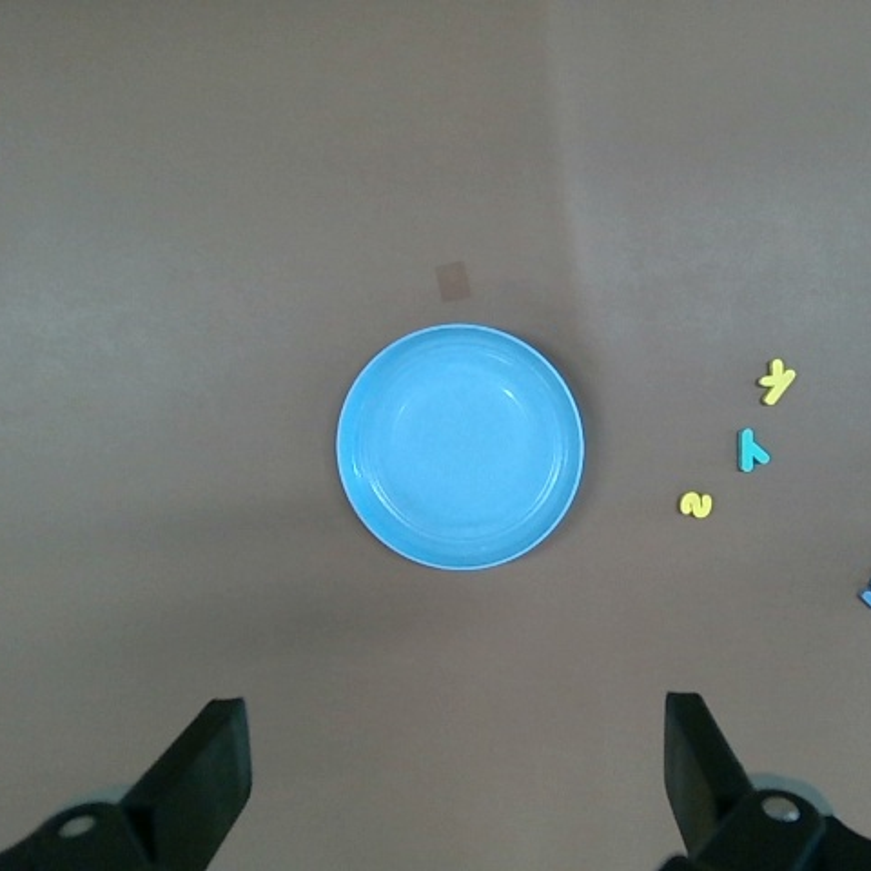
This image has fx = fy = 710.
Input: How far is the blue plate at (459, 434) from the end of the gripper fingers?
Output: Around 16.6 in.
